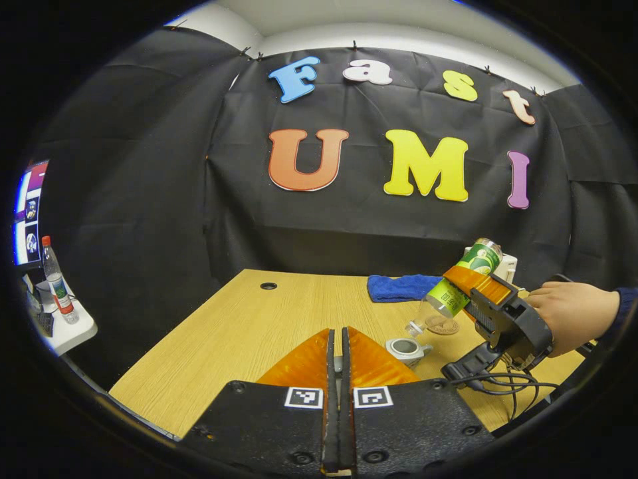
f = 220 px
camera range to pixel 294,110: 760 millimeters
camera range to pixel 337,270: 782 millimeters
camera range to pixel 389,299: 561 millimeters
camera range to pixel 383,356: 97 millimeters
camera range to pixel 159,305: 577 millimeters
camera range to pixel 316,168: 761 millimeters
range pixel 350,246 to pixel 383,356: 666 millimeters
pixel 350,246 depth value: 757 millimeters
